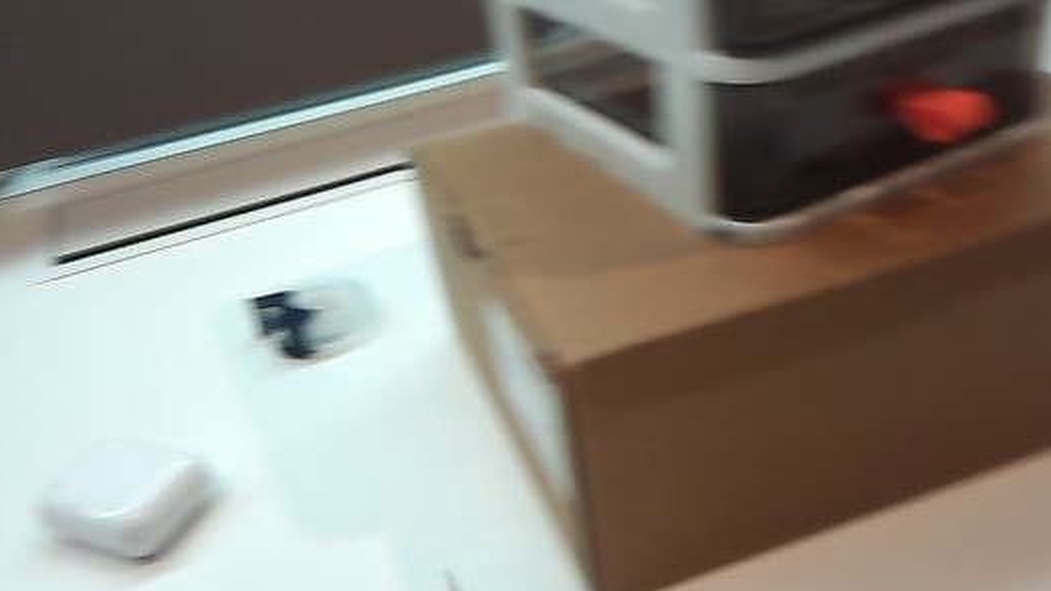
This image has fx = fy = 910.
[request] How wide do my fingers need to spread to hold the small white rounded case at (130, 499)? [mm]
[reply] Approximately 51 millimeters
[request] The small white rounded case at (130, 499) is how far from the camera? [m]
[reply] Approximately 0.309 meters
